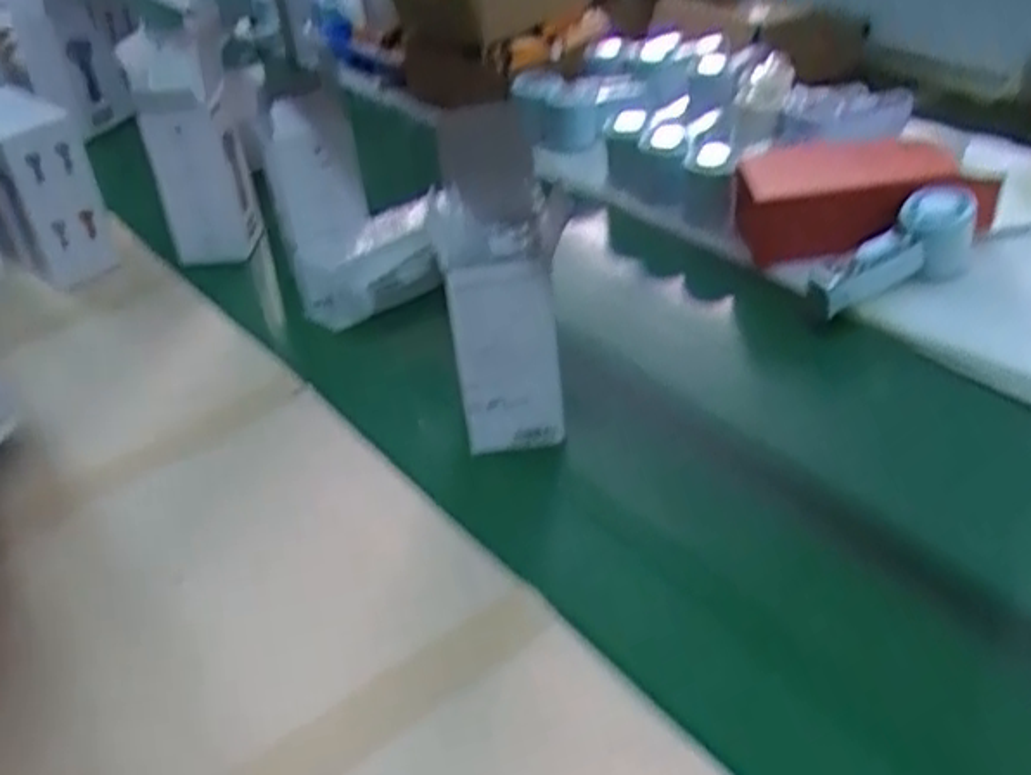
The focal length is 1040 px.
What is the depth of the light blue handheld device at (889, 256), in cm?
90.1
